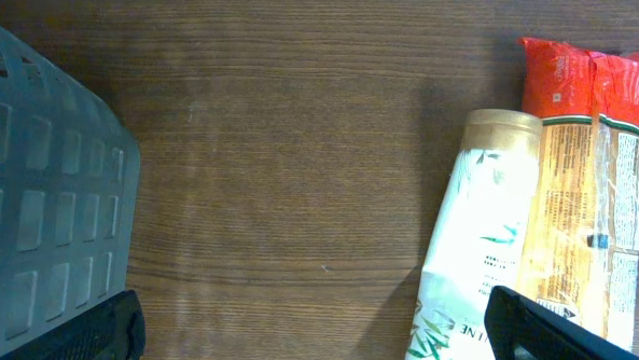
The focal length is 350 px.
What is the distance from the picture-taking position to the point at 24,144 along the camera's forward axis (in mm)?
147

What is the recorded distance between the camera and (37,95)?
0.155 m

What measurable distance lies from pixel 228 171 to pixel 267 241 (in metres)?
0.063

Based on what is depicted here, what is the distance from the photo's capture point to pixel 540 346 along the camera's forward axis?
73mm

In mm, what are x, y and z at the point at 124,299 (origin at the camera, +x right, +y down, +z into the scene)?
(-49, 30, 86)

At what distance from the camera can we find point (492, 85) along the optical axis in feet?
0.903

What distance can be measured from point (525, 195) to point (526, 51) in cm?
10.9

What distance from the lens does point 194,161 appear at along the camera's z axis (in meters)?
0.278

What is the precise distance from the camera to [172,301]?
0.876 feet

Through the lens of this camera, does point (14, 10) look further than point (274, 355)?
Yes

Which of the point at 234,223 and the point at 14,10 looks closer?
the point at 234,223

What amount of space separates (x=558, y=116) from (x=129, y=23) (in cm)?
33.6

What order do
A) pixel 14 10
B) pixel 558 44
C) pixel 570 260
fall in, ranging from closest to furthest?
pixel 570 260
pixel 558 44
pixel 14 10

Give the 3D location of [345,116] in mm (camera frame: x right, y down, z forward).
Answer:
(20, -50, 277)

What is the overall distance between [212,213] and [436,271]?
0.172 metres

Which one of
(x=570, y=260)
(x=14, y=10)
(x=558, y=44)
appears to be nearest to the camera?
(x=570, y=260)

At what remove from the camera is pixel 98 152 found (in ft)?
0.686

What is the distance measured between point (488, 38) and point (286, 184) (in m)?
0.199

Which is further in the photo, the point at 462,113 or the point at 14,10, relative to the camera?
the point at 14,10

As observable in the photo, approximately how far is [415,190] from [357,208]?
0.047m

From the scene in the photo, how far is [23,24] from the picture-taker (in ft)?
0.963

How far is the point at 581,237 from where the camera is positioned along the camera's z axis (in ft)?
0.726

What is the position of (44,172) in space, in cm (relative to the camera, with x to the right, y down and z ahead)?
(-12.8, -0.3, 16.1)
